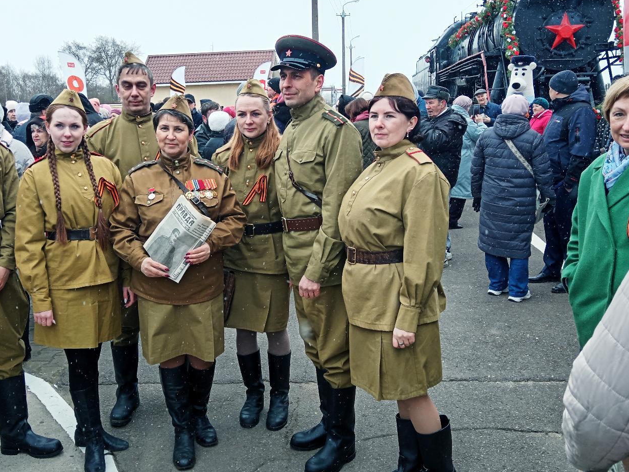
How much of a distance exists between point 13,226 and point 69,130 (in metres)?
0.63

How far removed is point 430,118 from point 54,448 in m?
5.37

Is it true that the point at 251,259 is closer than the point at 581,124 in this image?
Yes

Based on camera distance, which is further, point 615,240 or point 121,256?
point 121,256

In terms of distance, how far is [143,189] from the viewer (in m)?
3.38

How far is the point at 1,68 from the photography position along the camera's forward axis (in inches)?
1891

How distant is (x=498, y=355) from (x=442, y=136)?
9.85 ft

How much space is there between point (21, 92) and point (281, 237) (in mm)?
49757

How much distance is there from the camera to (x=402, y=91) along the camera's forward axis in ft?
9.61

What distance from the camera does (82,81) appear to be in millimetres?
8270

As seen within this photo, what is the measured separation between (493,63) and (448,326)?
10533 mm

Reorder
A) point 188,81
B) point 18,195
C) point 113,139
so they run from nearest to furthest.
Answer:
point 18,195 → point 113,139 → point 188,81

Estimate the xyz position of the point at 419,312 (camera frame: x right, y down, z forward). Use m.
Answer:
(0.47, 0.34, 2.77)

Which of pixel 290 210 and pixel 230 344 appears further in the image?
pixel 230 344

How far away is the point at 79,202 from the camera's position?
10.7ft

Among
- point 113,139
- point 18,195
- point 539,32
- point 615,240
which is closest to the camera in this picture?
point 615,240

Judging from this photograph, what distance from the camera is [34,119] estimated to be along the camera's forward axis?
6.03m

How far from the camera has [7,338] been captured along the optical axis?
11.1ft

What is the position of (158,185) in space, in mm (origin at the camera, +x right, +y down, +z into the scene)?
(-866, -280, 3397)

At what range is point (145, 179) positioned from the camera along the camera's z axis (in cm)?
339

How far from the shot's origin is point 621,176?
2.73 metres

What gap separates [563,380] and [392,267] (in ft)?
7.09

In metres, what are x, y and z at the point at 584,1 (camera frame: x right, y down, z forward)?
(5.15, -4.49, 12.03)
